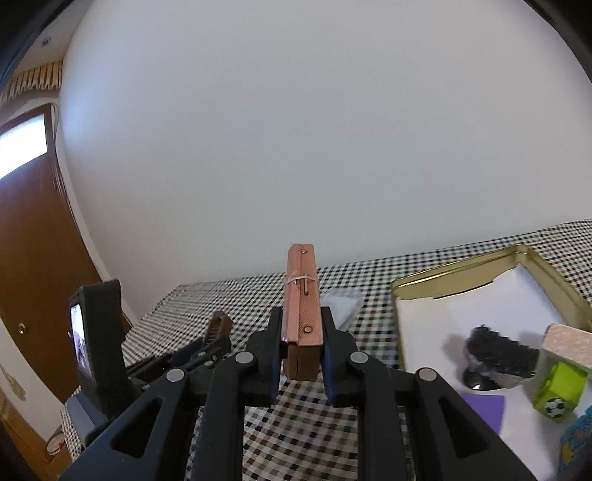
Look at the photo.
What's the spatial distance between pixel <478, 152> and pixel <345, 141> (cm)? 22.3 cm
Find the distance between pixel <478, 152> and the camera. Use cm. 24.8 cm
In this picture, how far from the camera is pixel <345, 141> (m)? 0.320 m
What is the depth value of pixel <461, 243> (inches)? 12.8 in
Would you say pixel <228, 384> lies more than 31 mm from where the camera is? yep
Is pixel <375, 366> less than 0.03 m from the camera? nope
